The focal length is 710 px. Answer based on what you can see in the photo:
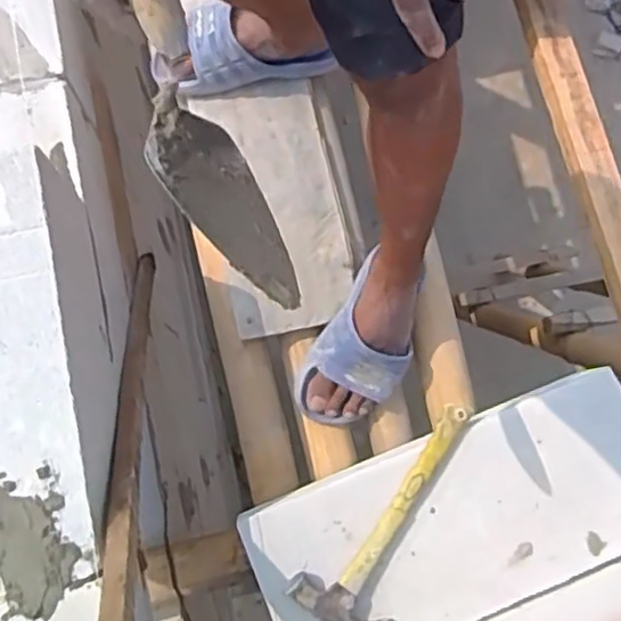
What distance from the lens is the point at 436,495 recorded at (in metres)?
0.822

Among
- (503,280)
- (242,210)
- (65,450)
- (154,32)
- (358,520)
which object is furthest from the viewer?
(503,280)

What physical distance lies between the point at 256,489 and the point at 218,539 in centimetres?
11.8

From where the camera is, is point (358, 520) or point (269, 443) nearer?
point (358, 520)

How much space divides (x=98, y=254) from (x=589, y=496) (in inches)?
25.62

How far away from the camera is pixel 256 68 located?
928 millimetres

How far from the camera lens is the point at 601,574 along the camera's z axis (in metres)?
0.788

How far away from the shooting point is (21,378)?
638mm

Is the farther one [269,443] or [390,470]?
[269,443]

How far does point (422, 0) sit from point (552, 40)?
26.62 inches

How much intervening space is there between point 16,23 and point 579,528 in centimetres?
91.9

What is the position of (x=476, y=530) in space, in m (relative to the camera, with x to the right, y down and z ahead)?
(0.186, 0.246, 0.813)

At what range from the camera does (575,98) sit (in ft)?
3.435

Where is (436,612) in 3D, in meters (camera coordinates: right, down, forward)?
(0.136, 0.327, 0.786)

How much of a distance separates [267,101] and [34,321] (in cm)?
48.1

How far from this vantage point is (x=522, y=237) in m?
2.639

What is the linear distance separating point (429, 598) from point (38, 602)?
0.412 metres

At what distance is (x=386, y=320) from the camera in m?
0.874

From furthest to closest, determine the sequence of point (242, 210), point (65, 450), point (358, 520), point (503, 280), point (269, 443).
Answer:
1. point (503, 280)
2. point (269, 443)
3. point (358, 520)
4. point (65, 450)
5. point (242, 210)

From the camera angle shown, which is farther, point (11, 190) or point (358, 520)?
point (358, 520)

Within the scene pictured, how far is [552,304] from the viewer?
2524mm

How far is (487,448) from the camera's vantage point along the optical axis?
0.832m

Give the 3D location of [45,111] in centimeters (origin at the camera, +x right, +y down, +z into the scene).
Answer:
(-33.6, -25.2, 87.6)
